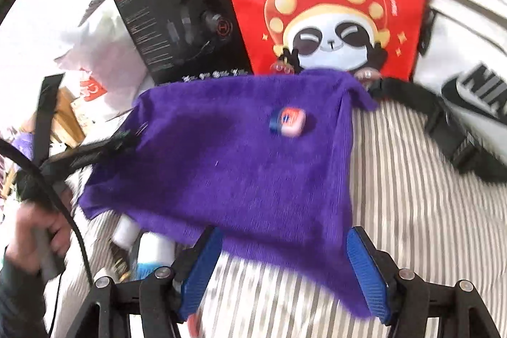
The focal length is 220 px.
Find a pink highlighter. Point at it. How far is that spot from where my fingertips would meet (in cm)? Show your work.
Where the fingertips would meet: at (286, 233), depth ≈ 12.9 cm
Pink highlighter: at (287, 121), depth ≈ 23.2 cm
Ahead = object depth - fingertip depth = 23.2 - 12.9 = 10.3 cm
Right of the fingertips ≈ 0.1 cm
Down from the fingertips ≈ -9.0 cm
Total distance = √(ahead² + right² + down²) = √(10.3² + 0.1² + (-9.0)²) = 13.7 cm
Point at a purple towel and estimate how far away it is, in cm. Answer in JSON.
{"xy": [209, 162], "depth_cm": 24.3}
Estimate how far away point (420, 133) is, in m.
0.23
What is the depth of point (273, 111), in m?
0.24
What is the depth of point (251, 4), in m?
0.21
